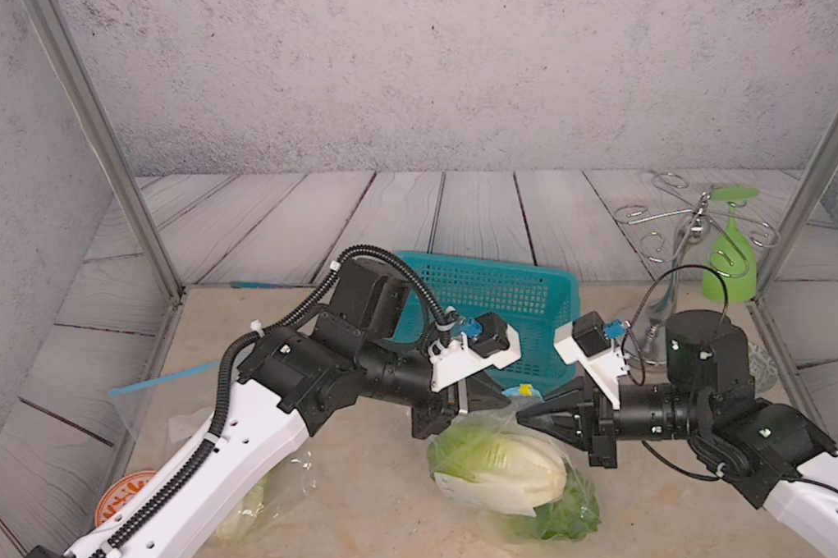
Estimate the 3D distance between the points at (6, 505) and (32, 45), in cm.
62.2
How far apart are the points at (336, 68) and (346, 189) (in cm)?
22.1
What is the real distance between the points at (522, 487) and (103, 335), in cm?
74.5
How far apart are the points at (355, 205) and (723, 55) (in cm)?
63.9
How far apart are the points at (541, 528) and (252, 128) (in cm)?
76.4
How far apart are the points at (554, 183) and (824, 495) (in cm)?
73.9
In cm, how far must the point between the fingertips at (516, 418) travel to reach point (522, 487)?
10.8
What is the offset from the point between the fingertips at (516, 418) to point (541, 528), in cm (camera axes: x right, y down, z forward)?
4.2, 14.5, 8.9
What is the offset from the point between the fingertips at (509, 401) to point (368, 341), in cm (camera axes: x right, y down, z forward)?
-13.8, -6.6, -11.9
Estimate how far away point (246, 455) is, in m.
0.461
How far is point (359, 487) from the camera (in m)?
0.961
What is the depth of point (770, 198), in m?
1.118
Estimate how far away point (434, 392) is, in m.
0.600
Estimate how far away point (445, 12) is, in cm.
88.5
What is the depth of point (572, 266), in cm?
124.1
